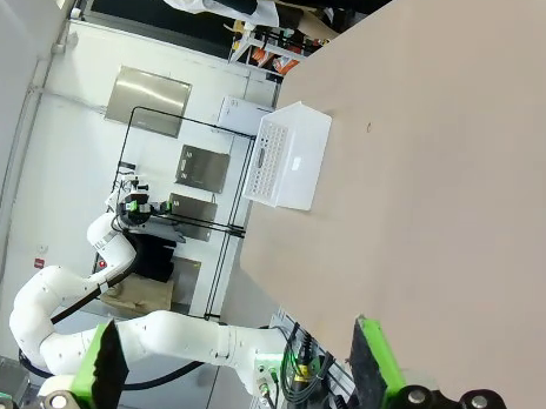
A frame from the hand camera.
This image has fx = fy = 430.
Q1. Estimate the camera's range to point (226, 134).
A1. 426 centimetres

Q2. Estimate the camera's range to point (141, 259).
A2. 392 centimetres

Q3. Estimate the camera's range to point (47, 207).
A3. 382 centimetres

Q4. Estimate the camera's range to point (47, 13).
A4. 320 centimetres

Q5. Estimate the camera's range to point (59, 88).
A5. 379 centimetres

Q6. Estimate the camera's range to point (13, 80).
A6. 300 centimetres

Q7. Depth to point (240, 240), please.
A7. 434 centimetres

